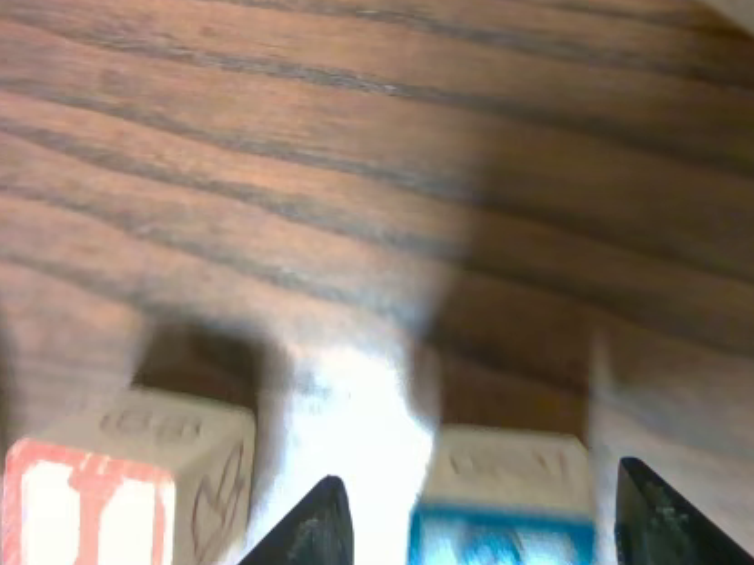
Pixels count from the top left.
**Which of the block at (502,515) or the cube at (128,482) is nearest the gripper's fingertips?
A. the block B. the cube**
A

